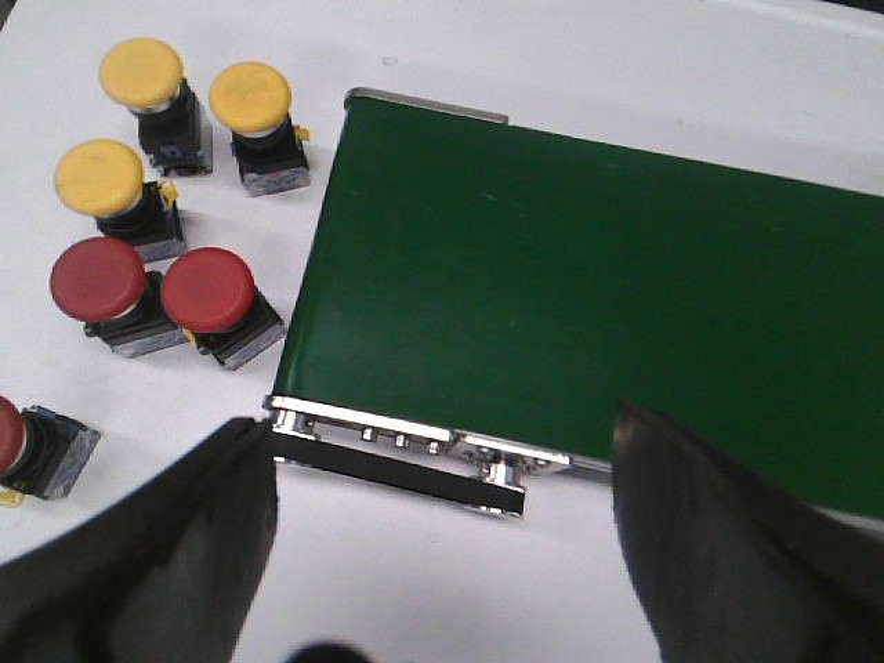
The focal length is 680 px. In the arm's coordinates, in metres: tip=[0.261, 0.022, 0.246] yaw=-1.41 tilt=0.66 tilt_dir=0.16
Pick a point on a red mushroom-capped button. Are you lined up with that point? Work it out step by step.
Red mushroom-capped button: pixel (10, 417)
Going straight down, the gripper lands at: (424, 511)
Error right in the picture ~ -0.165 m
Error up in the picture ~ 0.031 m
Picture right, in the arm's axes = (cos(yaw), sin(yaw)) = (cos(-1.41), sin(-1.41)) = (0.160, -0.987)
Picture up, in the arm's axes = (-sin(yaw), cos(yaw)) = (0.987, 0.160)
Move = error right * picture right + error up * picture up = -0.165 * (0.160, -0.987) + 0.031 * (0.987, 0.160) = (0.004, 0.168) m
Goal = tip + move = (0.261, 0.022) + (0.004, 0.168) = (0.265, 0.190) m
Length of the move = sqrt(0.004**2 + 0.168**2) = 0.168 m
Lined up (within 0.02 m)? 0.168 >= 0.02, so no
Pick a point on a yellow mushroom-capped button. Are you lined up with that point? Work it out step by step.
Yellow mushroom-capped button: pixel (250, 95)
Going straight down, the gripper lands at: (424, 511)
Error right in the picture ~ -0.089 m
Error up in the picture ~ 0.185 m
Picture right, in the arm's axes = (cos(yaw), sin(yaw)) = (cos(-1.41), sin(-1.41)) = (0.160, -0.987)
Picture up, in the arm's axes = (-sin(yaw), cos(yaw)) = (0.987, 0.160)
Move = error right * picture right + error up * picture up = -0.089 * (0.160, -0.987) + 0.185 * (0.987, 0.160) = (0.168, 0.117) m
Goal = tip + move = (0.261, 0.022) + (0.168, 0.117) = (0.429, 0.139) m
Length of the move = sqrt(0.168**2 + 0.117**2) = 0.205 m
Lined up (within 0.02 m)? 0.205 >= 0.02, so no
